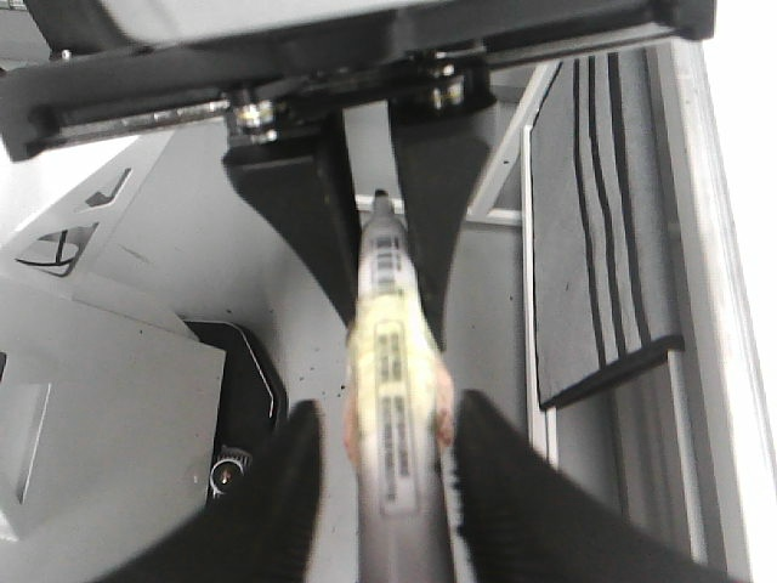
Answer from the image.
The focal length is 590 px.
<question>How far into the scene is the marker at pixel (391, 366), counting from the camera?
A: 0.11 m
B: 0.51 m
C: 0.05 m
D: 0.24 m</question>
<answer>A</answer>
